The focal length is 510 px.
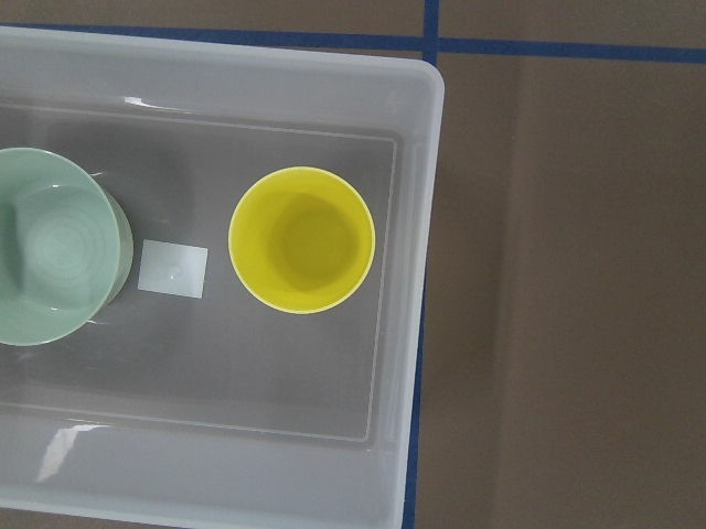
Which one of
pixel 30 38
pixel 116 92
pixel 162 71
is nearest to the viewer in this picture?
pixel 30 38

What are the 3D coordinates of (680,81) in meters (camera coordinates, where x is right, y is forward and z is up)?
(0.220, 0.344, 0.126)

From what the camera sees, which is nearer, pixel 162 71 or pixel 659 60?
pixel 162 71

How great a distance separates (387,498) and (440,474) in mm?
94

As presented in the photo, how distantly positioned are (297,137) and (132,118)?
114 mm

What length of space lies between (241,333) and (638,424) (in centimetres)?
27.7

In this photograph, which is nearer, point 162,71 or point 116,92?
point 162,71

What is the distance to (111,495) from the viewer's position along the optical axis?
0.280 meters

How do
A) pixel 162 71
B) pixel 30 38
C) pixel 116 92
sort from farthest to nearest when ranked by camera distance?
pixel 116 92 → pixel 162 71 → pixel 30 38

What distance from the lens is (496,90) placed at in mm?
346

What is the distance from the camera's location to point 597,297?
34.6cm

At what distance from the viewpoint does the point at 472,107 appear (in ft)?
1.138

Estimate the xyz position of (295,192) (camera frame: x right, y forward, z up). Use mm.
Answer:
(-35, 306, 45)

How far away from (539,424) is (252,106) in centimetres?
28.8

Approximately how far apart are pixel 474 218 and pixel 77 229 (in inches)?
10.68

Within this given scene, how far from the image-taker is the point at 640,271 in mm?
346

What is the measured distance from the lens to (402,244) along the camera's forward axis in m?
0.345

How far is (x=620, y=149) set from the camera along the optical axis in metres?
0.345

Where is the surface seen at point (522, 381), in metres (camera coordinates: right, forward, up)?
(0.114, 0.348, -0.078)

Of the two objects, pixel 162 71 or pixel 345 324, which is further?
pixel 345 324

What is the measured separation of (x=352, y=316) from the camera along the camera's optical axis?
1.150ft

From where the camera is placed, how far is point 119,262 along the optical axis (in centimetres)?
32.5

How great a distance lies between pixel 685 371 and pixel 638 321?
47mm
